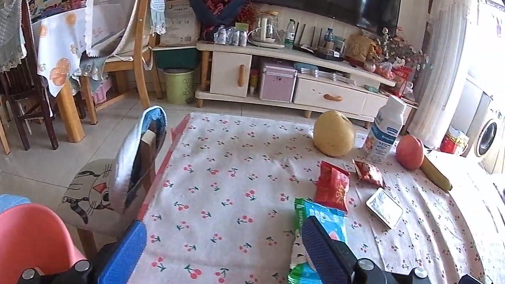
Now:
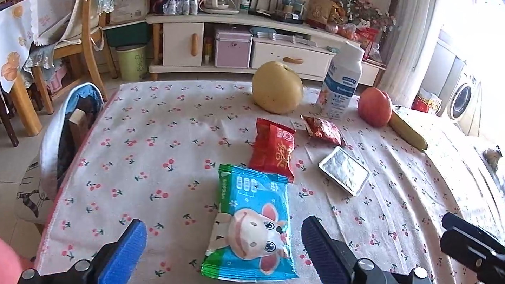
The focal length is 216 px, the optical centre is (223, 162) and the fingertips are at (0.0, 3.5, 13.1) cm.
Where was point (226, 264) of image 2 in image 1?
[305, 275]
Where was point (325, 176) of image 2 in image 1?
[370, 212]
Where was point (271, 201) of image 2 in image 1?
[334, 230]
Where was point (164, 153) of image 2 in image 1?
[245, 184]
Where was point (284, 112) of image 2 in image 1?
[338, 155]
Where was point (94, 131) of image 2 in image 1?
[173, 155]
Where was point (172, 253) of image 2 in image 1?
[259, 267]
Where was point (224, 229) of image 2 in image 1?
[303, 249]
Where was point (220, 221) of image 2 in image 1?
[300, 243]
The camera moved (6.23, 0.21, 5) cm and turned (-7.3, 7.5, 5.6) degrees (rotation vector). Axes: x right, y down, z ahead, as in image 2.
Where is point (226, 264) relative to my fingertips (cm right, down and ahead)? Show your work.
Match in image 1: (305, 275)
Lens distortion: too large to triangulate
Depth by eye ≈ 15.1 cm
Right of the camera ≈ 0.2 cm
Down from the camera ≈ 7.8 cm
Offset = (right, down, depth) − fingertips = (0.2, 7.8, 15.1) − (0.0, 3.5, 13.1) = (0.2, 4.3, 2.0) cm
If I closed now, would that point be between the fingertips? no
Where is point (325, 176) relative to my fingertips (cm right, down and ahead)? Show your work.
Match in image 1: (370, 212)
Lens distortion: too large to triangulate
Depth by eye ≈ 24.6 cm
Right of the camera ≈ 12.6 cm
Down from the camera ≈ 1.8 cm
Offset = (right, down, depth) − fingertips = (12.6, 1.8, 24.6) − (0.0, 3.5, 13.1) = (12.6, -1.7, 11.5) cm
If I closed now, would that point be between the fingertips? no
